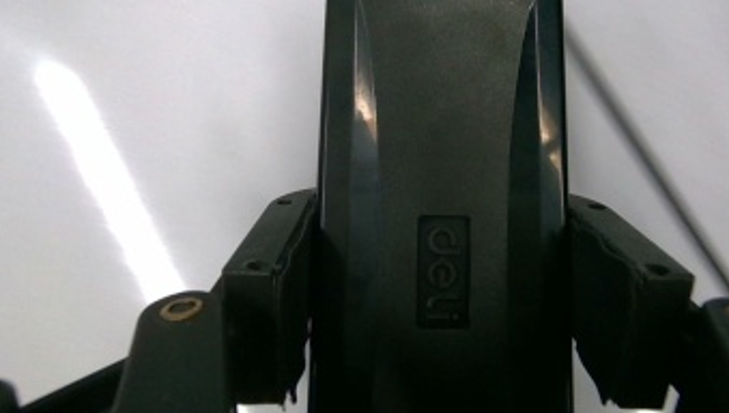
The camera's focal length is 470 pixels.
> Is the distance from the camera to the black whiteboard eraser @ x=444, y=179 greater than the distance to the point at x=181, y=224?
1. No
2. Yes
1
